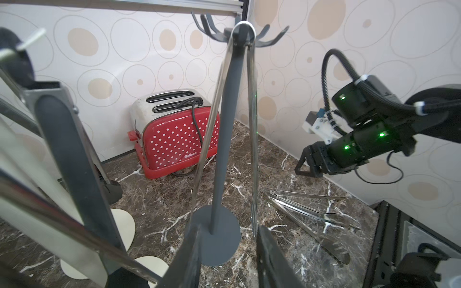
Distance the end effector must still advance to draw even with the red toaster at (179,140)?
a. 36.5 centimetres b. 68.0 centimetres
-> a.
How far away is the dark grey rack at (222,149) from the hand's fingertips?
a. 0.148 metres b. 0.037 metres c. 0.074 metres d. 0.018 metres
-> a.
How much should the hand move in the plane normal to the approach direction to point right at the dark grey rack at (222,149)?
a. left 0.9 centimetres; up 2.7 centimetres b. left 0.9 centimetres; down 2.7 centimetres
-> b.
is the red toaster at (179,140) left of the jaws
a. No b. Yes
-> b.
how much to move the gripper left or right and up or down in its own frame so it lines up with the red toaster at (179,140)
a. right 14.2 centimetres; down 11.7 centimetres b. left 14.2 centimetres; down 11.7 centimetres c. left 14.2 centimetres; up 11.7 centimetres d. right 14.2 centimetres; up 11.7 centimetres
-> b.
